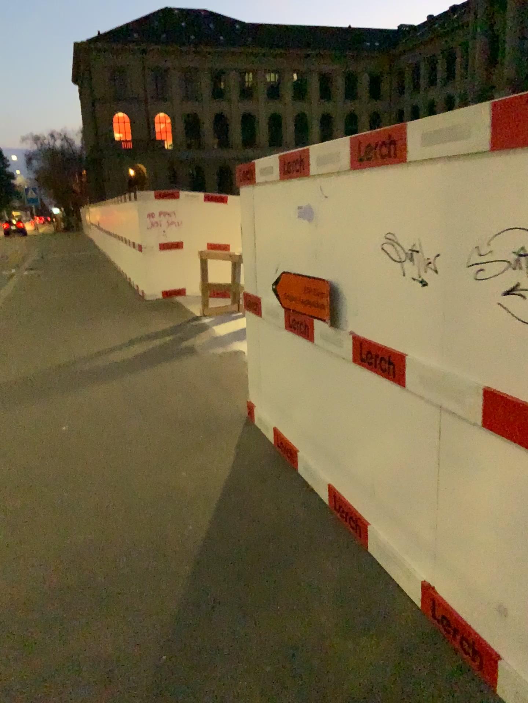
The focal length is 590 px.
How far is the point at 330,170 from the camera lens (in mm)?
3055

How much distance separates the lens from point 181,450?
14.7 feet

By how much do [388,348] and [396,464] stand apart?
546 mm

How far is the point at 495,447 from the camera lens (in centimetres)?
206

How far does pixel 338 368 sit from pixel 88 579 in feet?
5.62

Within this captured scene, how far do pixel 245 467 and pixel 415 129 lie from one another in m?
2.66

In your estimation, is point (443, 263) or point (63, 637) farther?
point (63, 637)

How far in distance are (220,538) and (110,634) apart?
84 cm

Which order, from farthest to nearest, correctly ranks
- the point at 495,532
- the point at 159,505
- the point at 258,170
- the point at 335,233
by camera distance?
the point at 258,170 → the point at 159,505 → the point at 335,233 → the point at 495,532

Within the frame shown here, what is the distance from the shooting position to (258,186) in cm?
414

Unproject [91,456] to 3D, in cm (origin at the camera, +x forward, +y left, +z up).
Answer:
(449, 132, -86)

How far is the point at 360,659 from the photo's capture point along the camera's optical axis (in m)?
2.37

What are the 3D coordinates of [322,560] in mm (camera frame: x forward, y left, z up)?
(3031, -305, -1121)

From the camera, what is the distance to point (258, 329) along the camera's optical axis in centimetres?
451

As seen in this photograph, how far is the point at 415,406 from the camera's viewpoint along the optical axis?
2535 mm

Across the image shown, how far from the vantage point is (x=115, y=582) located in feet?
9.68

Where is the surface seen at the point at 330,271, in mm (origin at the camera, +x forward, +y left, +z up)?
(3229, -370, 397)

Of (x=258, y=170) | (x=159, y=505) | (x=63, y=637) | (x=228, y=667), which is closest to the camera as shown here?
(x=228, y=667)

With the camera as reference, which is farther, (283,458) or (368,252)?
(283,458)

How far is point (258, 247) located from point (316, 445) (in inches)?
60.2

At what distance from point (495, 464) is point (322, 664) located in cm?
108

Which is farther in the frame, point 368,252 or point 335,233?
point 335,233

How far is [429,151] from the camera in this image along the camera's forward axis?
2.18 m
